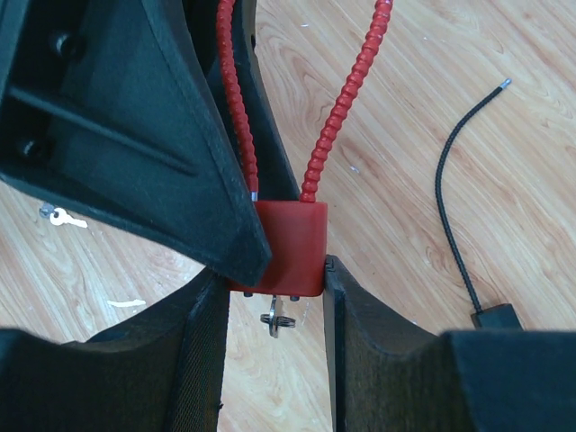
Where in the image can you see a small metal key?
(68, 220)

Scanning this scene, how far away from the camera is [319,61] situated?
394 millimetres

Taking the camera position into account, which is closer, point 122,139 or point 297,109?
point 122,139

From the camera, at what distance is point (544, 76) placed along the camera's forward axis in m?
0.39

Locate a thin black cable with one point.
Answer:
(440, 200)

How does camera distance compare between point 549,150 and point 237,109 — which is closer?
point 237,109

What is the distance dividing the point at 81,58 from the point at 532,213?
0.38 metres

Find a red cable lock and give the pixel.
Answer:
[291, 244]

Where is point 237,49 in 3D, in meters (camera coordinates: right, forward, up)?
(-0.020, 0.152, 0.066)

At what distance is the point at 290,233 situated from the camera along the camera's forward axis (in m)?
0.12

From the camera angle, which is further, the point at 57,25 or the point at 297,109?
the point at 297,109

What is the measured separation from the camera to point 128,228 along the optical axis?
11.1 centimetres

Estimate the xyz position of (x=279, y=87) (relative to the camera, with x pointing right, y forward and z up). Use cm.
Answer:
(-0.8, 38.9, 12.9)

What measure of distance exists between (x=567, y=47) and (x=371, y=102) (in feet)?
0.71

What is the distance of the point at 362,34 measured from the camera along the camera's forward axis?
1.310 feet

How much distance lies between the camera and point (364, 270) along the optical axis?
350mm

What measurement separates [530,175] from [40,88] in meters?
0.40

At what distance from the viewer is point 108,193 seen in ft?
0.38

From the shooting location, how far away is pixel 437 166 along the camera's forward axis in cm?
36.6
